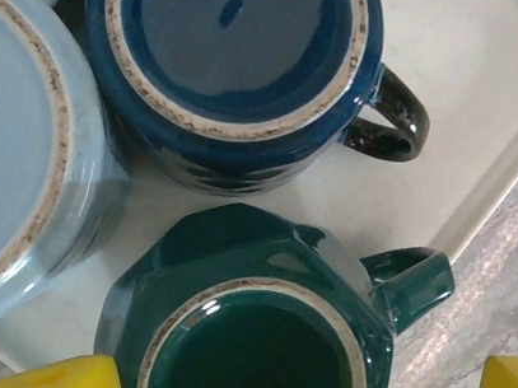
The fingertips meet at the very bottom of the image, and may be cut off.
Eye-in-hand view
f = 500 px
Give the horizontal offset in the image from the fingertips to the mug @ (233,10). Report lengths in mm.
Left: 18 mm.
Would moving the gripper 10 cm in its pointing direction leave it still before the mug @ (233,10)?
No.
